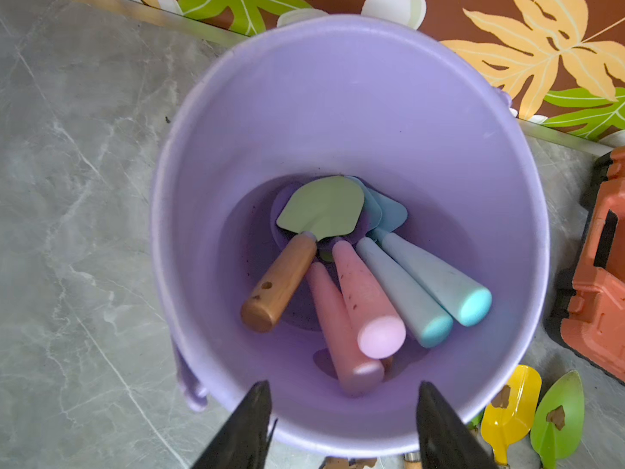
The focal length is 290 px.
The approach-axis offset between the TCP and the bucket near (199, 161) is 8 cm.
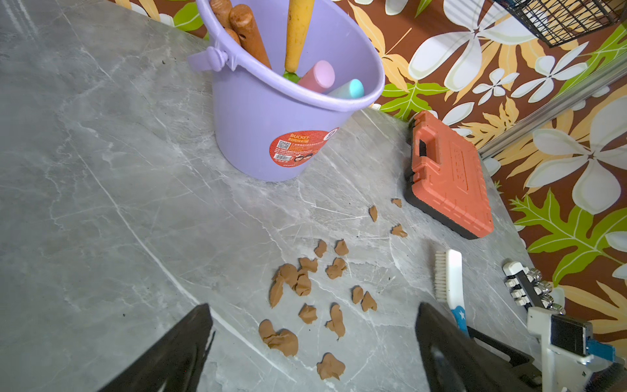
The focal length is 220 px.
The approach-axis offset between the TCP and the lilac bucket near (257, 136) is 18 cm.
